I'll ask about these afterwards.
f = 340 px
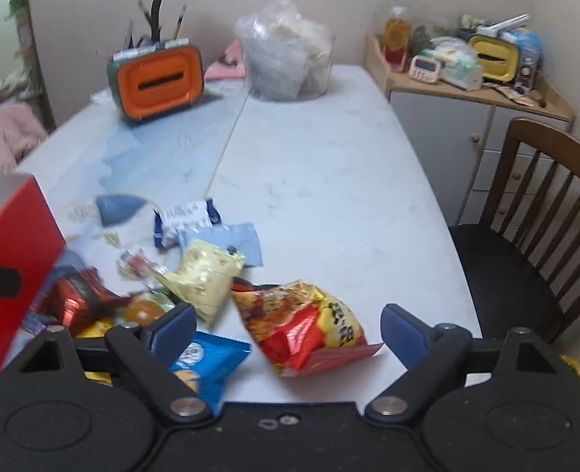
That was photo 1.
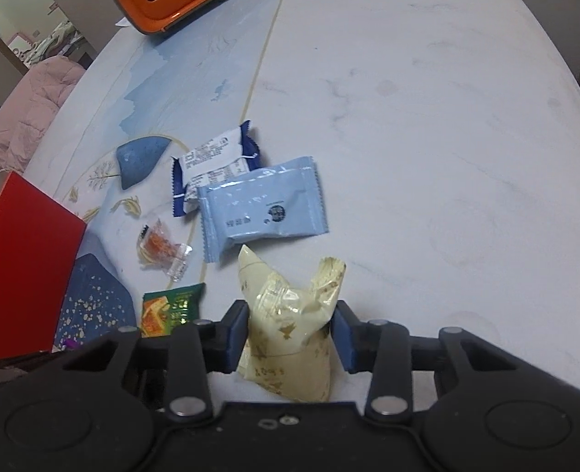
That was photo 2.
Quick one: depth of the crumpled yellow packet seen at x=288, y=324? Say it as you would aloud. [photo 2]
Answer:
thirteen centimetres
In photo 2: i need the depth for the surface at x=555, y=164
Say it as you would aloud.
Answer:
eighteen centimetres
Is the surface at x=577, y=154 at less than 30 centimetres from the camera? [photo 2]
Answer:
yes
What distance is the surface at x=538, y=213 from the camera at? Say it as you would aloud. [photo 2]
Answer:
seventeen centimetres
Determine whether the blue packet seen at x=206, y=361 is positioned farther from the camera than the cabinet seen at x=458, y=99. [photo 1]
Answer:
no
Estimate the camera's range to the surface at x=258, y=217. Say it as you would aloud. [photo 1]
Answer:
forty-one centimetres
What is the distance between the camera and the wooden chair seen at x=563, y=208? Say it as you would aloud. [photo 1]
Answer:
sixty-seven centimetres
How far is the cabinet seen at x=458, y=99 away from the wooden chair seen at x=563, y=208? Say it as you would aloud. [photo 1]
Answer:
forty centimetres
